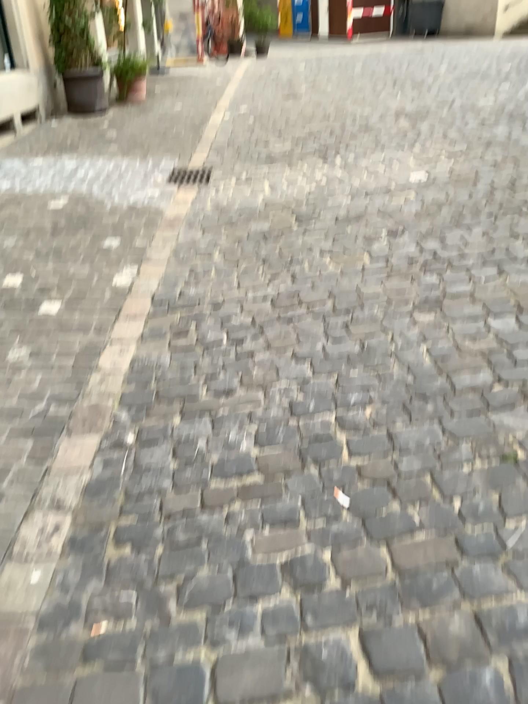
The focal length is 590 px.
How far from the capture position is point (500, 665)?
1.37 metres

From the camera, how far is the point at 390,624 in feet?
4.90

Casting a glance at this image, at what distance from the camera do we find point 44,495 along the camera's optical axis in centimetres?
199

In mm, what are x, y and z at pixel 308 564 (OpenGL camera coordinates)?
(123, -613, -1678)

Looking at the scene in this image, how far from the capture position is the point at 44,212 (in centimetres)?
438

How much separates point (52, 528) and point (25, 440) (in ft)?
1.54

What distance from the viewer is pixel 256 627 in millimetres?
1526

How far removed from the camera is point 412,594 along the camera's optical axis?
1562 mm

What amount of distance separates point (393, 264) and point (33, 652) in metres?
2.57

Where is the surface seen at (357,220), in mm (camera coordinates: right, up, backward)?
(624, 878, -3953)

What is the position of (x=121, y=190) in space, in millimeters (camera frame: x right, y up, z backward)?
(-1191, 1325, -4840)

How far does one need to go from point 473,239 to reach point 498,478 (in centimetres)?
202

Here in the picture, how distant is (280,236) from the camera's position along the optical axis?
12.6 feet

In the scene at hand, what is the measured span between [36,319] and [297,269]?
1.44 m

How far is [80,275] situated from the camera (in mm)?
3439

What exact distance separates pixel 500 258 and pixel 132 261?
2.16 m

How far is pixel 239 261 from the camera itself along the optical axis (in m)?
3.56

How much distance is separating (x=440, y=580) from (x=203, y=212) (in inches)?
132
